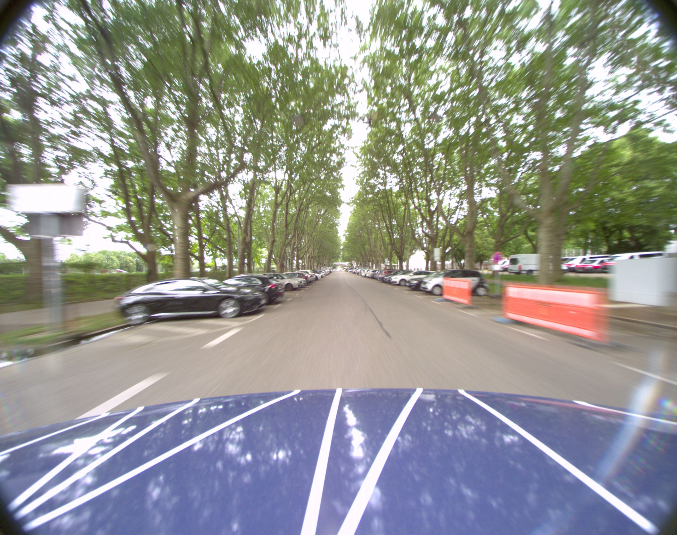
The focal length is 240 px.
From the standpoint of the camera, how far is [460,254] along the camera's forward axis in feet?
237

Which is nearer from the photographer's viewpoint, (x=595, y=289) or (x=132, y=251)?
(x=595, y=289)

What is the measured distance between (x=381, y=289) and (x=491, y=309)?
9608mm

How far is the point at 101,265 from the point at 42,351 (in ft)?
45.5

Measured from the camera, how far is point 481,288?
44.4 ft

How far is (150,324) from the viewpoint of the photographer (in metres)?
8.57

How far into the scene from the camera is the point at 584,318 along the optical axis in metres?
4.63

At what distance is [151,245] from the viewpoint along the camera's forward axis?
61.8 ft

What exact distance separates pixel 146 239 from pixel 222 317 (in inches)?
631

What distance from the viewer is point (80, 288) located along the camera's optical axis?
1476 cm

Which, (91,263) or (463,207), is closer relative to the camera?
(91,263)

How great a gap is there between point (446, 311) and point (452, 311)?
241 mm

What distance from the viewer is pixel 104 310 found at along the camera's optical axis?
440 inches

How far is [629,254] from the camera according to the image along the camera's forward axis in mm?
27309

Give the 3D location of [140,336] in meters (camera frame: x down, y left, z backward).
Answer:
(1.95, 5.87, -7.00)

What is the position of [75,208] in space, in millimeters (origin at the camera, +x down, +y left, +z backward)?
(-1720, 7441, -6689)

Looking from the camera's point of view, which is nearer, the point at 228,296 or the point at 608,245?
the point at 228,296

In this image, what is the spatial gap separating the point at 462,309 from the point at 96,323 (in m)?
13.3

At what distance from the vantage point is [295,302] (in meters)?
12.2

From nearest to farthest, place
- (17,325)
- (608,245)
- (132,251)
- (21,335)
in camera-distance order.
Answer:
1. (21,335)
2. (17,325)
3. (132,251)
4. (608,245)

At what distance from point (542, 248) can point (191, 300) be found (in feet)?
52.2

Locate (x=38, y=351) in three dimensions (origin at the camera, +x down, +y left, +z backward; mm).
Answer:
(1989, 7402, -5848)

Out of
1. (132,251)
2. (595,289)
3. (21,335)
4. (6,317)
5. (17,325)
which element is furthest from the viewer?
(132,251)
